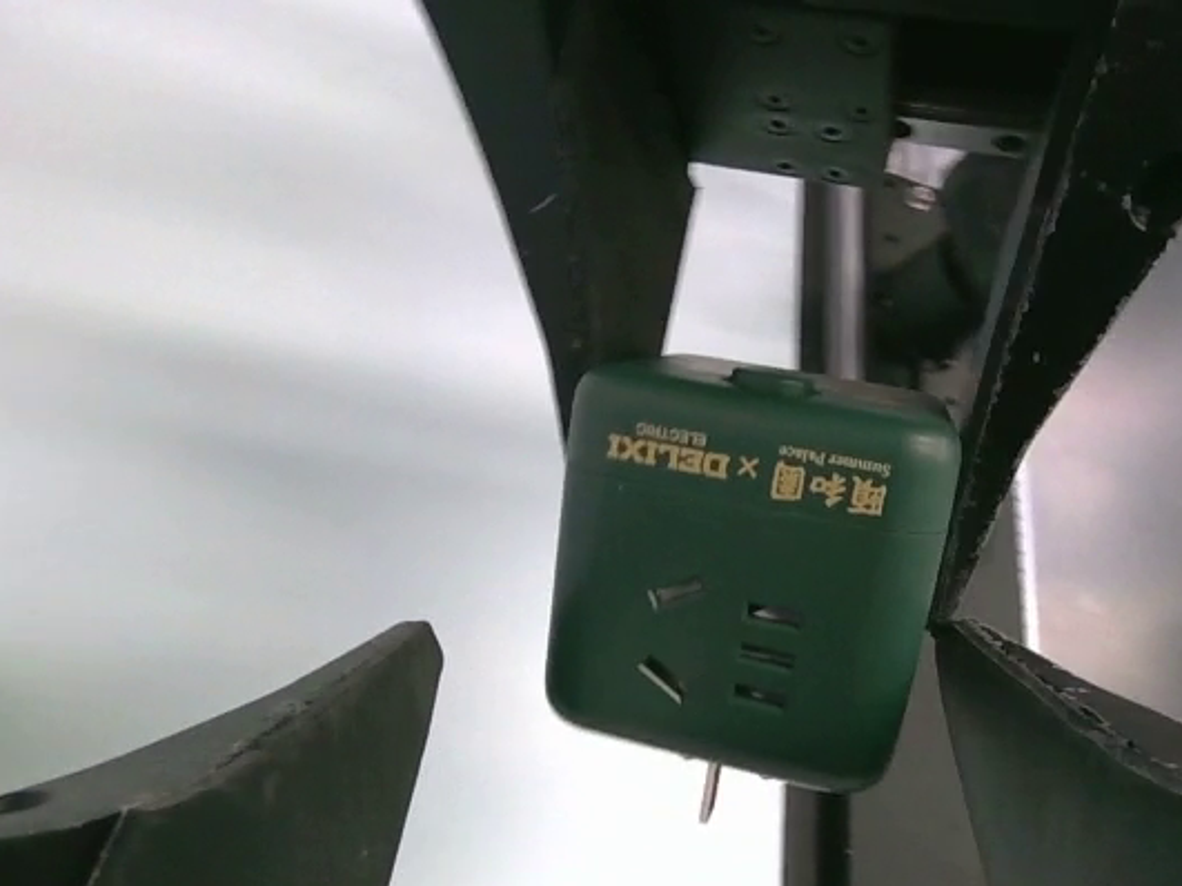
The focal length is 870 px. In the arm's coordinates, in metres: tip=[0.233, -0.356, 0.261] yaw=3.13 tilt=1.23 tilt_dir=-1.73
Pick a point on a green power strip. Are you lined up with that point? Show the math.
Green power strip: pixel (755, 517)
Spot straight below the gripper: (684, 644)
Offset right in the picture: about -0.002 m
Offset up in the picture: about 0.012 m
Picture right, in the arm's axes = (cos(yaw), sin(yaw)) = (cos(3.13), sin(3.13)) = (-1.000, 0.012)
Picture up, in the arm's axes = (-sin(yaw), cos(yaw)) = (-0.012, -1.000)
Move = offset right * picture right + offset up * picture up = -0.002 * (-1.000, 0.012) + 0.012 * (-0.012, -1.000) = (0.002, -0.012) m
New position = tip + move = (0.233, -0.356) + (0.002, -0.012) = (0.235, -0.368) m
Distance to move = sqrt(0.002^2 + (-0.012)^2) = 0.012 m
Lined up (within 0.02 m)? 0.012 < 0.02, so yes
